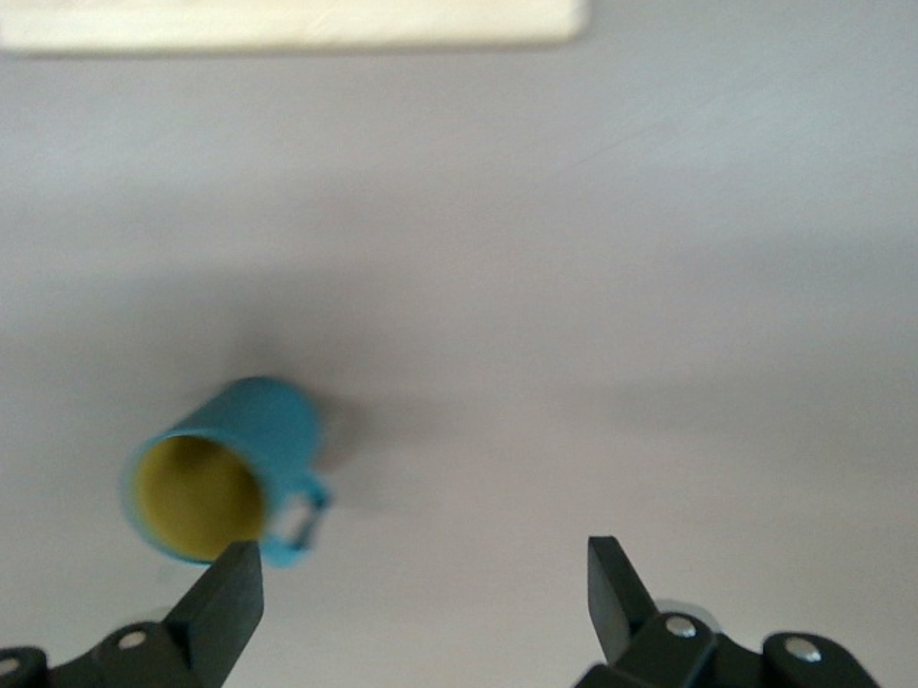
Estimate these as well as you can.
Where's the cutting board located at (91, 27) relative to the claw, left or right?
Horizontally, the cutting board located at (91, 27) is offset from the gripper to the left.
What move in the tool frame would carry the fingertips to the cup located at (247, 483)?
In the end effector's own frame, reaching the cup located at (247, 483) takes a move of 0.121 meters left, 0.046 meters down and 0.176 meters forward.
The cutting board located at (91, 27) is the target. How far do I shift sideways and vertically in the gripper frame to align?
To line the gripper up with the cutting board located at (91, 27) in its own frame, it should move 0.199 meters left and 0.222 meters up.
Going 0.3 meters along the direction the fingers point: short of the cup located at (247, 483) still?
No.
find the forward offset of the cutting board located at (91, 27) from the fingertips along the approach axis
To be level with the cutting board located at (91, 27), the gripper must still advance 0.178 meters.
